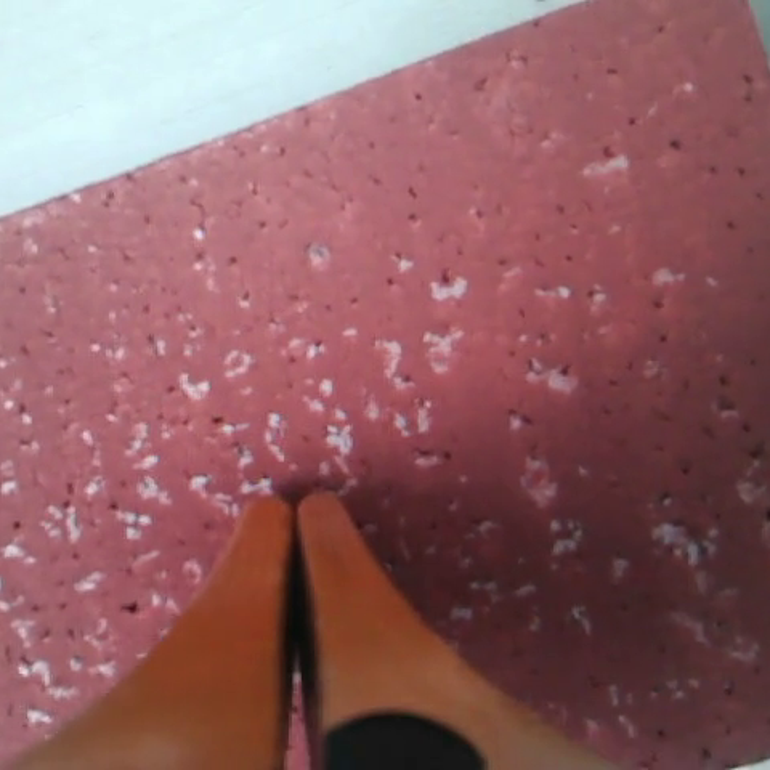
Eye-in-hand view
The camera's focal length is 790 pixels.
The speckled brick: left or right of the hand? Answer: Measured against the claw, the speckled brick lies right.
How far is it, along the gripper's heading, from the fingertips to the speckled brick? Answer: Depth-wise, along the approach, the speckled brick lies in front of the fingers by 0.6 inches.
